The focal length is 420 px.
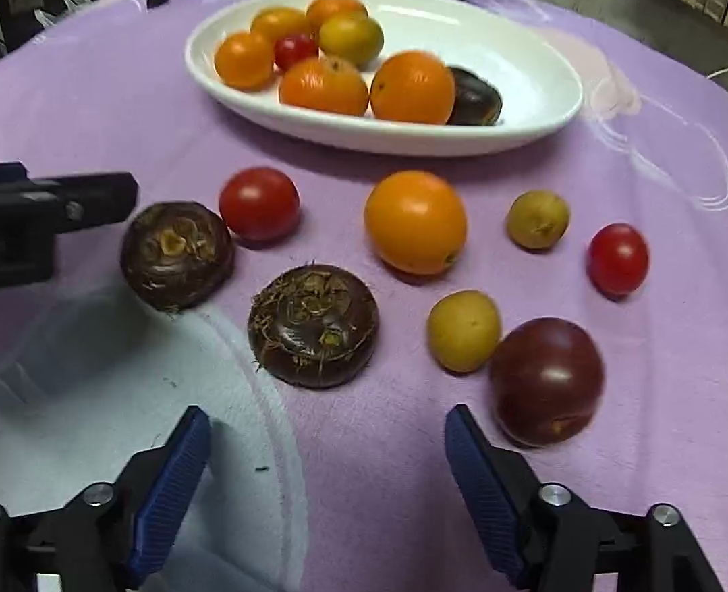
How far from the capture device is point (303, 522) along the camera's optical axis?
109mm

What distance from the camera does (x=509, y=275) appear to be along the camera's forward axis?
16.8 cm

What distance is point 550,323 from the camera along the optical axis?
0.393 ft

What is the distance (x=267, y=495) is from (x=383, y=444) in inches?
1.55

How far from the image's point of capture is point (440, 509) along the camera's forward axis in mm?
114

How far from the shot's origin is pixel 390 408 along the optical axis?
0.432 ft

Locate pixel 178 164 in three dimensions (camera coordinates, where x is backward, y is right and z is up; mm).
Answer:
(-191, -94, 68)

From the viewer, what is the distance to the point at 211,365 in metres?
0.135

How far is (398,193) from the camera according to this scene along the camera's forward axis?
14.4 cm

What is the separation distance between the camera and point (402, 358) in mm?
142

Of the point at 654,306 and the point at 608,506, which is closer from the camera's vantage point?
the point at 608,506

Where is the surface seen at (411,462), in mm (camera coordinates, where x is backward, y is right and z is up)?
(-122, 15, -52)

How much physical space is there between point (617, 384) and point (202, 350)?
15.9 centimetres

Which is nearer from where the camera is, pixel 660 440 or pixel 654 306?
pixel 660 440

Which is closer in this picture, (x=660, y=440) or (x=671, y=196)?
(x=660, y=440)

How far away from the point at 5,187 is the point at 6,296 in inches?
4.52

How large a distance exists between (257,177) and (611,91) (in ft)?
0.954

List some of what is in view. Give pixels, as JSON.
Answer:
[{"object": "rough brown water chestnut", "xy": [314, 326]}]
